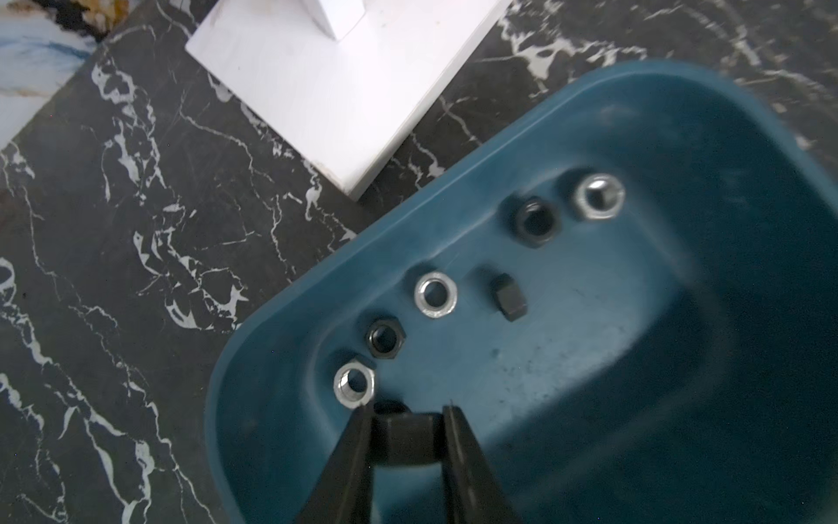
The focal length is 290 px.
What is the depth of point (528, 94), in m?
0.179
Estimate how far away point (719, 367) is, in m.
0.151
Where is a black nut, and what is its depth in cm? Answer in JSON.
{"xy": [510, 299], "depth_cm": 15.0}
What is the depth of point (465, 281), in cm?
17.3
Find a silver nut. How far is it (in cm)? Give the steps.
Location: (353, 384)
Edges: (336, 372), (373, 397)
Size in the image = sqrt((373 - 336)**2 + (397 - 372)**2) = 45 px
Real size ~ 2.5 cm
Depth = focal length * real size / size in the image = 290 * 2.5 / 45 = 16.1 cm
